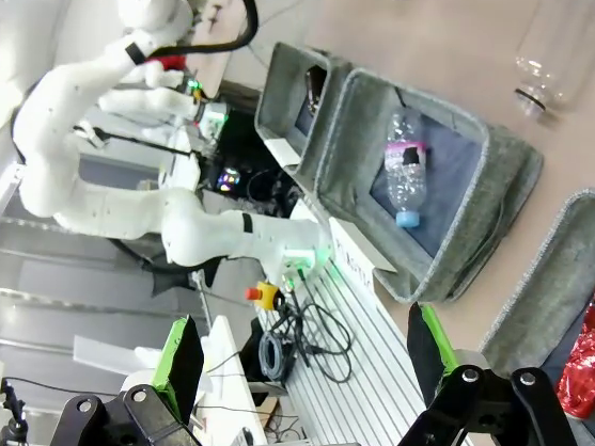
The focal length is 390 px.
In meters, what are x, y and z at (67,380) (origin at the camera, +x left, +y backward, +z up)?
(1.972, -2.743, -1.350)

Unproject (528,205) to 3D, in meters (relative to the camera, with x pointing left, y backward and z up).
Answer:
(-0.264, -0.392, 0.021)

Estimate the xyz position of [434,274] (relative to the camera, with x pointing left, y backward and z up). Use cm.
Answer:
(-14.7, -39.7, -5.5)

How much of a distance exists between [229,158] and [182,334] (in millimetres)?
2513

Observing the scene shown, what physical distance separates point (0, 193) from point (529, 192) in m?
4.582

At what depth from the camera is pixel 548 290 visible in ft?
1.038

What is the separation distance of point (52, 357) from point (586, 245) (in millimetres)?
3675

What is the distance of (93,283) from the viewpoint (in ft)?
12.220

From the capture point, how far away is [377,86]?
1.853 feet

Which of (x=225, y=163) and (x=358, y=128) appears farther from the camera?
(x=225, y=163)

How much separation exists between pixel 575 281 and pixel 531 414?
0.301m

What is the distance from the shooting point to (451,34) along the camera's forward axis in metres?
0.521

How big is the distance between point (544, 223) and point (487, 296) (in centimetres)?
11.1

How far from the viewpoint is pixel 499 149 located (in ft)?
1.119

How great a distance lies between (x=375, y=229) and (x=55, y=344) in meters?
3.450

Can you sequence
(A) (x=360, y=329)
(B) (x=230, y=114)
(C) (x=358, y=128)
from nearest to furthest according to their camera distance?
1. (C) (x=358, y=128)
2. (A) (x=360, y=329)
3. (B) (x=230, y=114)

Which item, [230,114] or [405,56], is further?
[230,114]

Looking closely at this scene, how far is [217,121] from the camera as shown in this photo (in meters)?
1.895

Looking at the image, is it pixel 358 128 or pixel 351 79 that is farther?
pixel 358 128

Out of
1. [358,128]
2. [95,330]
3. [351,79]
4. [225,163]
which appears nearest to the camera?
[351,79]

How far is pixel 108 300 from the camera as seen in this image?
145.14 inches

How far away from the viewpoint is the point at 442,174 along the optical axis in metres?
0.510

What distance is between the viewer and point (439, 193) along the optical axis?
1.679ft
